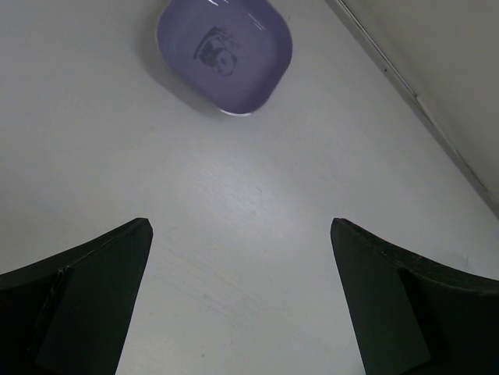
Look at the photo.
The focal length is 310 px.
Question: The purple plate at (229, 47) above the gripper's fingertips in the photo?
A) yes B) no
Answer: A) yes

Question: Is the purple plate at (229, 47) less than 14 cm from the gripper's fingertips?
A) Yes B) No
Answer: B) No

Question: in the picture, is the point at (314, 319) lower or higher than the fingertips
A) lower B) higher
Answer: A) lower

